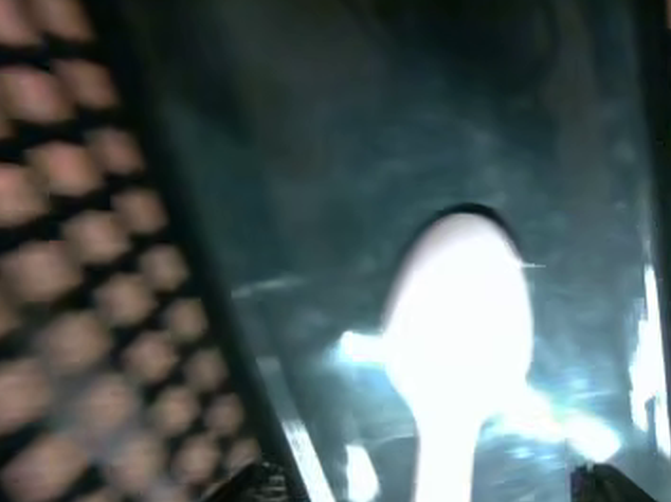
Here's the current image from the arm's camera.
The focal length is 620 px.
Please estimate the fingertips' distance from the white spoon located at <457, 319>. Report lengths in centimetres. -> 6.1 cm
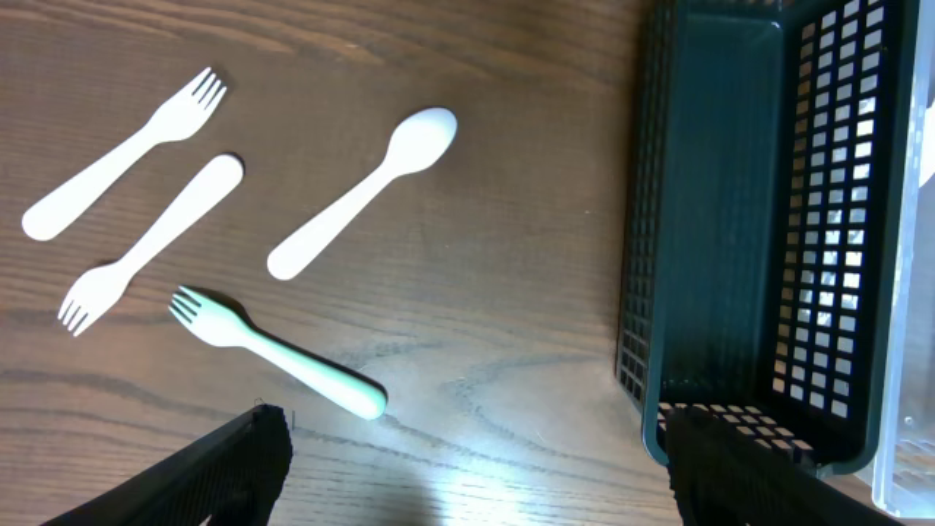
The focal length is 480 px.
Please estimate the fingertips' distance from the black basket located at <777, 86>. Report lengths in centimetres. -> 35.0 cm
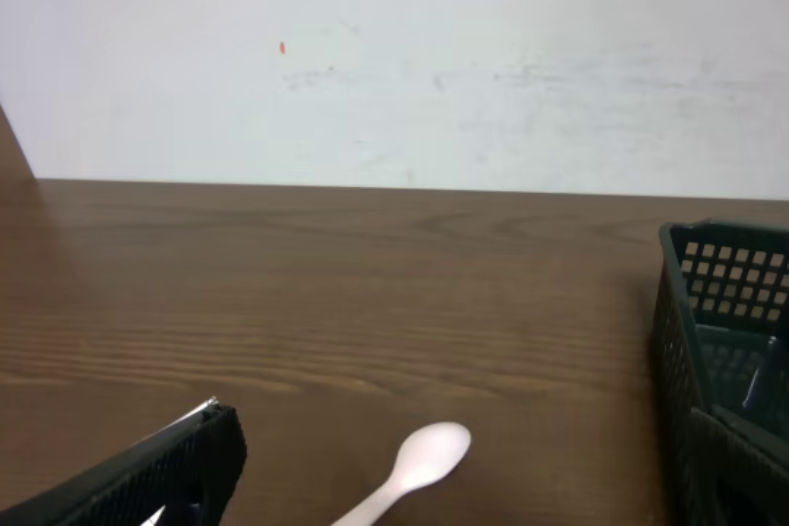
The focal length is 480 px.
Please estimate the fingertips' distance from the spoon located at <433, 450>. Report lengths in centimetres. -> 19.4 cm
